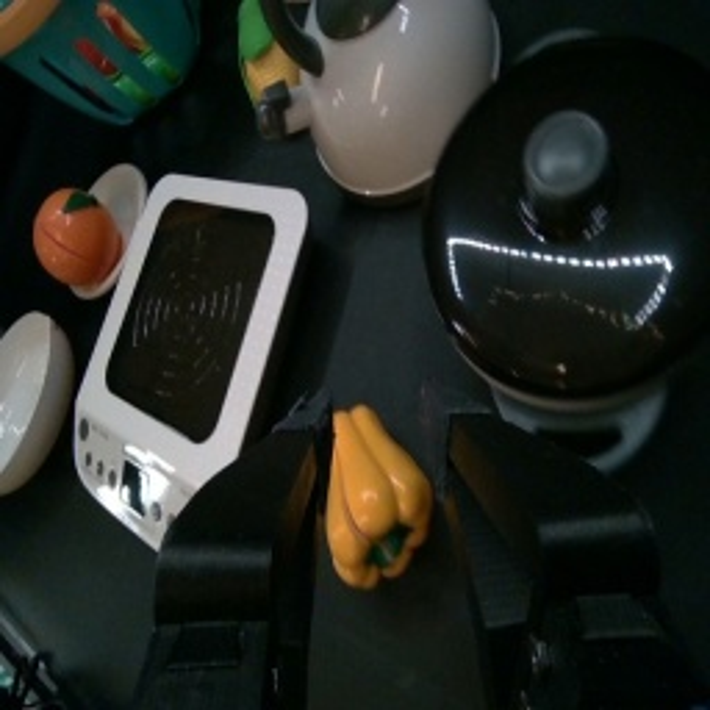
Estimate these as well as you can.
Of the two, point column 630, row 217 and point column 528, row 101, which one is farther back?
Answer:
point column 528, row 101
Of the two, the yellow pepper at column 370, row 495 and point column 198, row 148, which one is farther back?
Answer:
point column 198, row 148
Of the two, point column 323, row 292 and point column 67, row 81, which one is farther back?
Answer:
point column 67, row 81
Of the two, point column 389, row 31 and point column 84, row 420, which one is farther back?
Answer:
point column 84, row 420
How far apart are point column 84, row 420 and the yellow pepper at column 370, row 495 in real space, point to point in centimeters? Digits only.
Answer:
22.6
